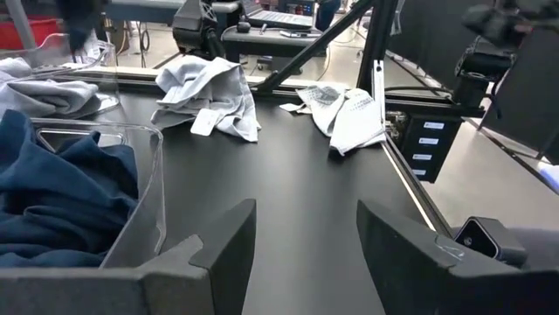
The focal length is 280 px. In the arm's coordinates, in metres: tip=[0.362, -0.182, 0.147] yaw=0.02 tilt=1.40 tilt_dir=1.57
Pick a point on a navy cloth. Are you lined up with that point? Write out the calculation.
Navy cloth: at (68, 187)
Where the gripper would land if it went straight down: below the image
Error right in the image ≈ -0.151 m
Error up in the image ≈ 0.071 m
Image right, in the arm's axes = (cos(yaw), sin(yaw)) = (cos(0.02), sin(0.02)) = (1.000, 0.020)
Image up, in the arm's axes = (-sin(yaw), cos(yaw)) = (-0.020, 1.000)
Move = error right * image right + error up * image up = -0.151 * (1.000, 0.020) + 0.071 * (-0.020, 1.000) = (-0.152, 0.068) m
Goal = tip + move = (0.362, -0.182) + (-0.152, 0.068) = (0.210, -0.114) m
Distance to move = sqrt((-0.152)^2 + 0.068^2) = 0.167 m
Lined up (within 0.02 m)? 0.167 >= 0.02, so no
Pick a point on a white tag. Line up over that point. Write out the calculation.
White tag: at (208, 116)
Where the gripper would land if it went straight down: below the image
Error right in the image ≈ -0.125 m
Error up in the image ≈ 0.372 m
Image right, in the arm's axes = (cos(yaw), sin(yaw)) = (cos(0.02), sin(0.02)) = (1.000, 0.020)
Image up, in the arm's axes = (-sin(yaw), cos(yaw)) = (-0.020, 1.000)
Move = error right * image right + error up * image up = -0.125 * (1.000, 0.020) + 0.372 * (-0.020, 1.000) = (-0.132, 0.369) m
Goal = tip + move = (0.362, -0.182) + (-0.132, 0.369) = (0.230, 0.187) m
Distance to move = sqrt((-0.132)^2 + 0.369^2) = 0.392 m
Lined up to begin with (within 0.02 m)? 0.392 >= 0.02, so no
